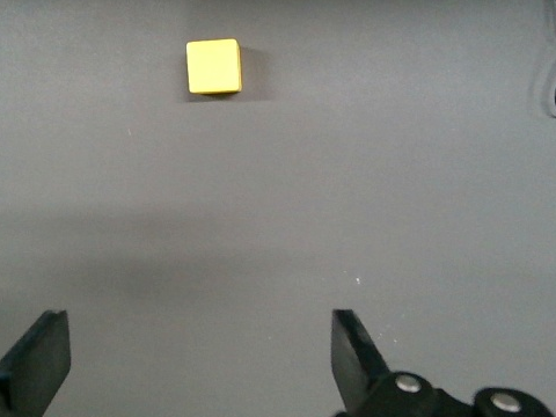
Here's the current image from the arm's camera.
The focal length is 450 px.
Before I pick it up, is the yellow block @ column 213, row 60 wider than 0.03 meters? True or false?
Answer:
True
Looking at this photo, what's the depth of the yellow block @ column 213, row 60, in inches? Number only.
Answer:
17.5
